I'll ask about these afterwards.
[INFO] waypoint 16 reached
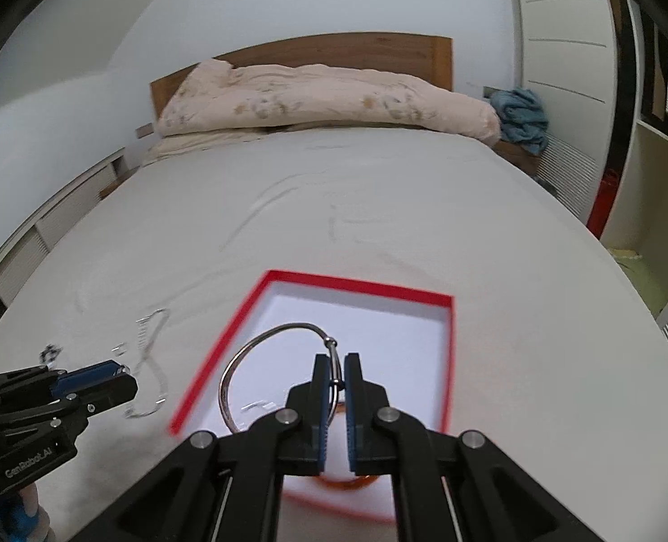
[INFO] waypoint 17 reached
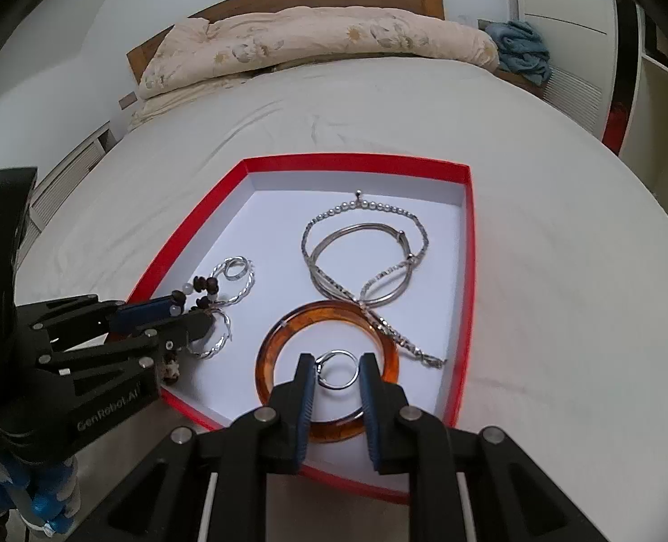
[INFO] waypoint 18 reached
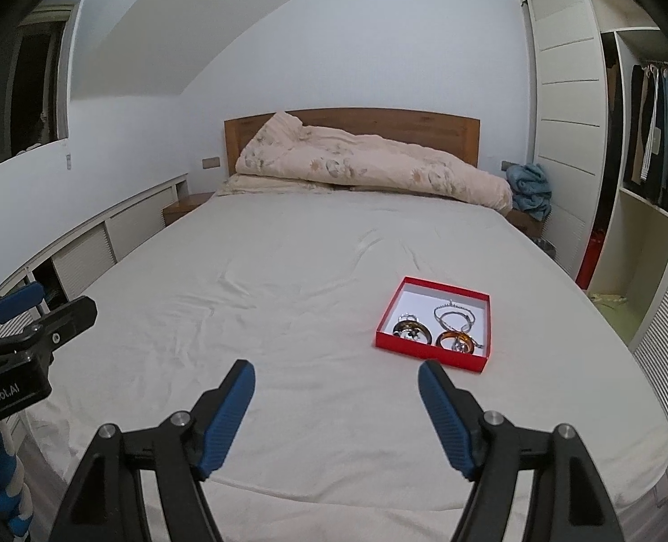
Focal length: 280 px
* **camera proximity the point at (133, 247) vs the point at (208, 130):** the point at (133, 247)
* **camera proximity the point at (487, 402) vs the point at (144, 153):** the point at (487, 402)
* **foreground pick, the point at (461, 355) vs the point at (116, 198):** the point at (461, 355)
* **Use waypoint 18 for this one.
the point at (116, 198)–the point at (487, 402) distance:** 198.6 cm
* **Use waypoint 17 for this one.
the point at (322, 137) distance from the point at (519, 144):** 26.6 cm
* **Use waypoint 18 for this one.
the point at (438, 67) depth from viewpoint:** 141.4 cm
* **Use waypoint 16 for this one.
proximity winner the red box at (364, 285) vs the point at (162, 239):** the red box at (364, 285)
